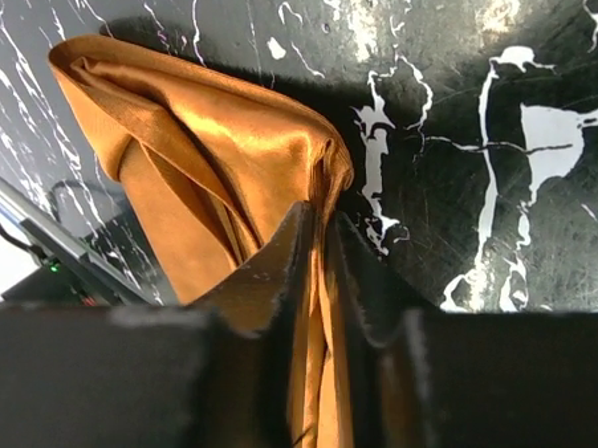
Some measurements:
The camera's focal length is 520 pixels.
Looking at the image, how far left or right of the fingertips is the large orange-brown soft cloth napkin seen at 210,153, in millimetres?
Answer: 39 mm left
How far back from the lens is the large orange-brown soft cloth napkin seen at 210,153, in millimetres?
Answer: 187 mm
